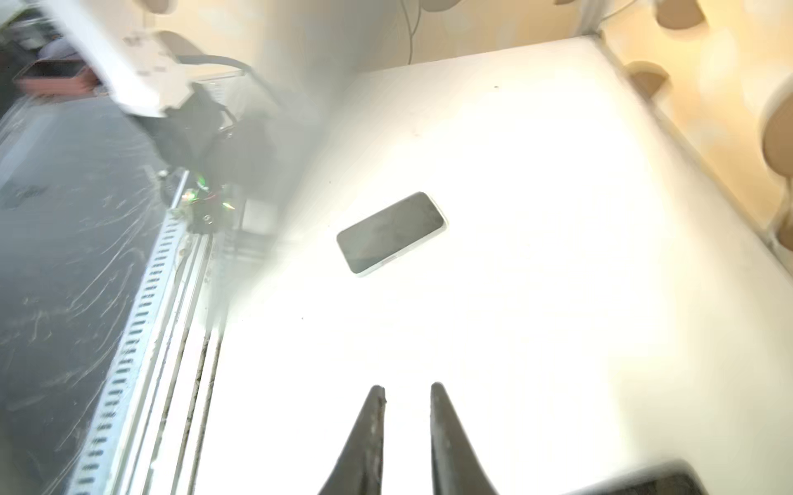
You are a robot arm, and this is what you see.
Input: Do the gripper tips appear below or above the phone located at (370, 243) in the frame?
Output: Below
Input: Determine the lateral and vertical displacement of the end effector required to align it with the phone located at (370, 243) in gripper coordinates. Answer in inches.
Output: Left by 1.8 inches / down by 3.6 inches
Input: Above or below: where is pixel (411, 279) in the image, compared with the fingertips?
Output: Above
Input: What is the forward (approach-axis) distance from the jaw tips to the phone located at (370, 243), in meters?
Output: 0.287 meters
